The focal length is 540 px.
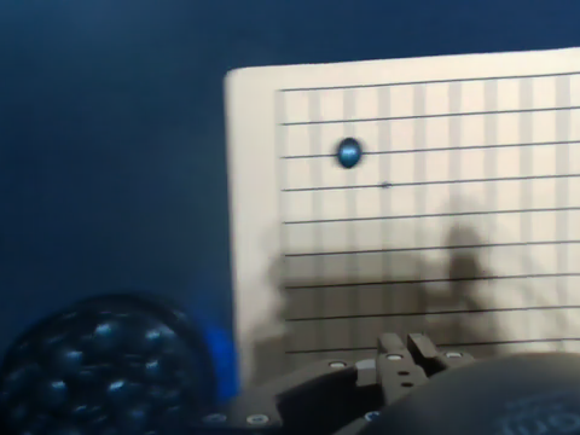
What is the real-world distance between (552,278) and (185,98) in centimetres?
28.0

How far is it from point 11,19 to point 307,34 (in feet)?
0.659

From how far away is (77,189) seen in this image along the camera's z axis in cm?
38.3

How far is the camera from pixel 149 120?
1.242 feet

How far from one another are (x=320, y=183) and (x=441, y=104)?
9.7 centimetres

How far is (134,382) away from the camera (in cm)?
34.5

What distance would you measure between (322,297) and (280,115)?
0.129 meters

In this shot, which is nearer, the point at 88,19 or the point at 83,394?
the point at 83,394

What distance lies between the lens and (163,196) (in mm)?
380

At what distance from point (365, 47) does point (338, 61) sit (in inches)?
0.78

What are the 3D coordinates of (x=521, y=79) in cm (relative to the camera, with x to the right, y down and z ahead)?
(15.5, -9.3, 36.3)

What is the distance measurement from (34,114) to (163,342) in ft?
0.594

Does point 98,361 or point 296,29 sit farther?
point 296,29

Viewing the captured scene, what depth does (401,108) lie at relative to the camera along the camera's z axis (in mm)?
368

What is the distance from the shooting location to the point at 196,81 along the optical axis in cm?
37.6

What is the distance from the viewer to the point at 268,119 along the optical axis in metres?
0.374

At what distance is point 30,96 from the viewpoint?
382 millimetres

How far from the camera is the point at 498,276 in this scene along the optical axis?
1.216 feet

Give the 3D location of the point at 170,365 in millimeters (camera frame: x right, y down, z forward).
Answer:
(-73, 91, 340)

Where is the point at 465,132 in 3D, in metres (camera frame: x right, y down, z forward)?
(0.119, -0.058, 0.367)

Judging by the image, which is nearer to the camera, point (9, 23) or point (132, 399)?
point (132, 399)
